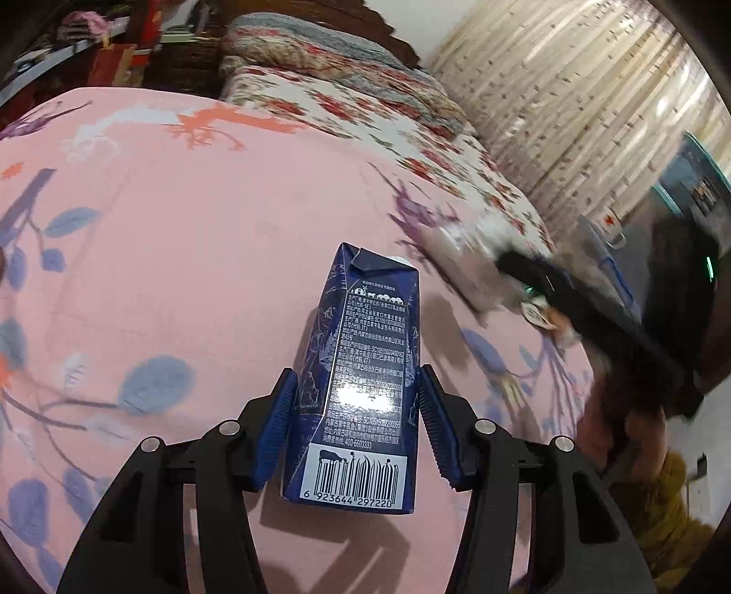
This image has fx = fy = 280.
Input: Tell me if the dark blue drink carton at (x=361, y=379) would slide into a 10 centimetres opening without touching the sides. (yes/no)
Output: Yes
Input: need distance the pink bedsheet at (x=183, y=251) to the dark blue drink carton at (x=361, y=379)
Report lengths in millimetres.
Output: 134 millimetres
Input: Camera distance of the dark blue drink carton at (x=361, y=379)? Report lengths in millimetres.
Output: That's 98 millimetres.
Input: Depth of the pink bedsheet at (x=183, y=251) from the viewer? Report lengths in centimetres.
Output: That's 14.7 centimetres.
